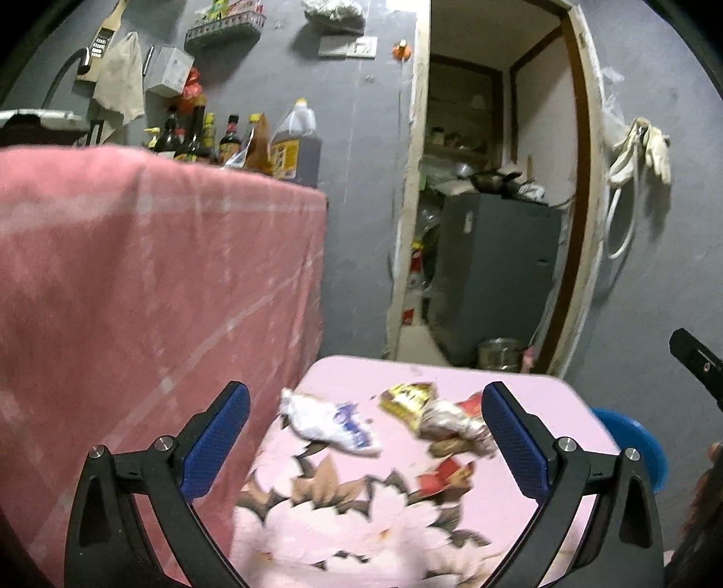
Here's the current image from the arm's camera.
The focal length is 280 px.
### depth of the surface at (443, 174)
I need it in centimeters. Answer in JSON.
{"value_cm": 177.1}

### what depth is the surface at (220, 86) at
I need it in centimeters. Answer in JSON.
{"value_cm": 59.4}

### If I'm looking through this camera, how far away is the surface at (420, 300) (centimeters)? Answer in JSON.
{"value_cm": 178.4}

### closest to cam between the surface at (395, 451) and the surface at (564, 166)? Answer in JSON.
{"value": "surface at (395, 451)"}

